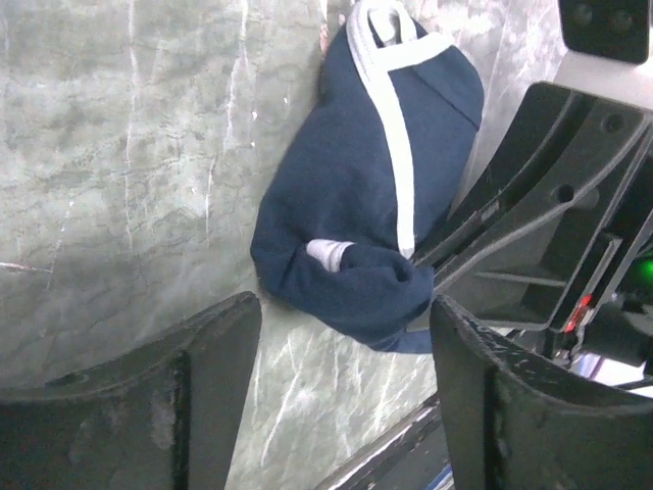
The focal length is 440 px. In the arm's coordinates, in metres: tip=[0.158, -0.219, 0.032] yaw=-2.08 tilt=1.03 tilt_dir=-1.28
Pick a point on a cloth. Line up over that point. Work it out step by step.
Cloth: at (361, 191)
Where the gripper would land: (340, 299)
Error right in the picture ≈ 0.014 m
Error up in the picture ≈ 0.035 m
Picture right, in the arm's axes = (cos(yaw), sin(yaw)) = (cos(-2.08), sin(-2.08)) = (-0.487, -0.873)
Picture up, in the arm's axes = (-sin(yaw), cos(yaw)) = (0.873, -0.487)
Move = error right × picture right + error up × picture up = 0.014 × (-0.487, -0.873) + 0.035 × (0.873, -0.487) = (0.024, -0.029) m
New position = tip + move = (0.158, -0.219) + (0.024, -0.029) = (0.182, -0.248) m
Length of the move = √(0.024² + (-0.029)²) = 0.038 m
Already lined up (within 0.02 m)? 0.038 ≥ 0.02, so no
